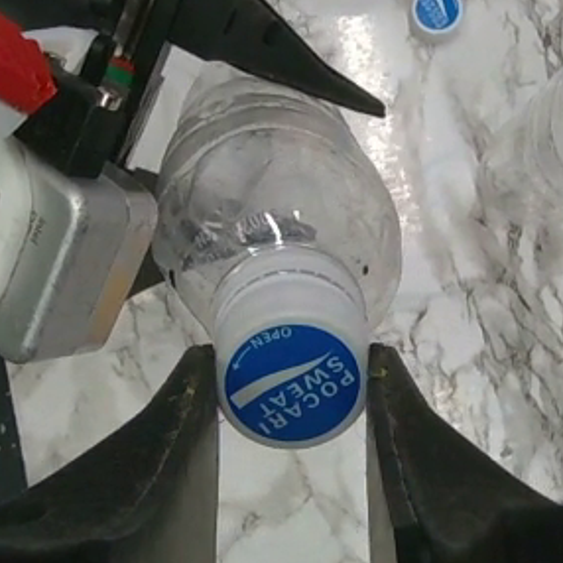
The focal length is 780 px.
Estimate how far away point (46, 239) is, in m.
0.152
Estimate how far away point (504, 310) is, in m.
0.443
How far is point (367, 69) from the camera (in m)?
0.450
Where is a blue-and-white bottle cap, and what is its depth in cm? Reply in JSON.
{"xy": [436, 8], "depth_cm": 43.5}
